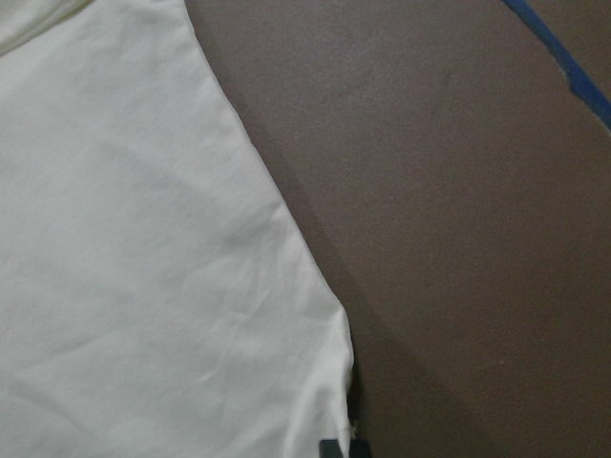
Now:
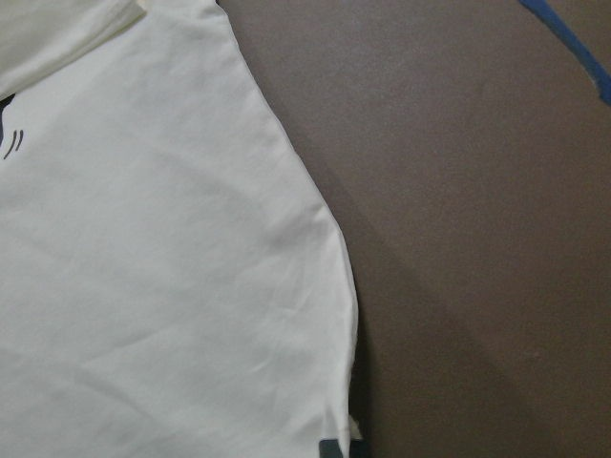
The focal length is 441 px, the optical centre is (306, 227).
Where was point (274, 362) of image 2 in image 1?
[224, 370]
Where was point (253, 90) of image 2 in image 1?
[208, 77]
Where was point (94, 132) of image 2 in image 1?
[38, 121]
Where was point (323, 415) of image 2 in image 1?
[275, 428]
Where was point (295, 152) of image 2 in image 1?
[251, 144]
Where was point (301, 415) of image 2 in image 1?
[251, 428]
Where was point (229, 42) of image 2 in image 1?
[184, 26]
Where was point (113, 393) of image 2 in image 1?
[49, 405]
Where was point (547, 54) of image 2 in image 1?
[516, 44]
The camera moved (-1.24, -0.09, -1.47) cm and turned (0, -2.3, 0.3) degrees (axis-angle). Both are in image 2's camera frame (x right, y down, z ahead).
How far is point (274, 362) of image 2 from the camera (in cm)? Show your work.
Same point in image 1: (224, 370)
Lens distortion: small
Without the rotation = (224, 370) rotated by (0, 2.3, -0.3) degrees = (243, 369)
Shift in x = 243 − 274 = -31 px
Pixels from centre = 243 − 306 = -63 px
Depth = (focal length × move right − pixels from centre × move ahead) ÷ shift = (441 × (-1.24) − (-63) × (-1.47)) ÷ (-31) = (-546.84 − 92.61) ÷ (-31) = -639.45 ÷ (-31) = 20.6 cm
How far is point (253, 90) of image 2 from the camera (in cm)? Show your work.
Same point in image 1: (208, 77)
Lens distortion: small
Without the rotation = (208, 77) rotated by (0, 2.3, -0.3) degrees = (226, 79)
Shift in x = 226 − 253 = -27 px
Pixels from centre = 226 − 306 = -80 px
Depth = (focal length × move right − pixels from centre × move ahead) ÷ shift = (441 × (-1.24) − (-80) × (-1.47)) ÷ (-27) = (-546.84 − 117.6) ÷ (-27) = -664.44 ÷ (-27) = 24.6 cm
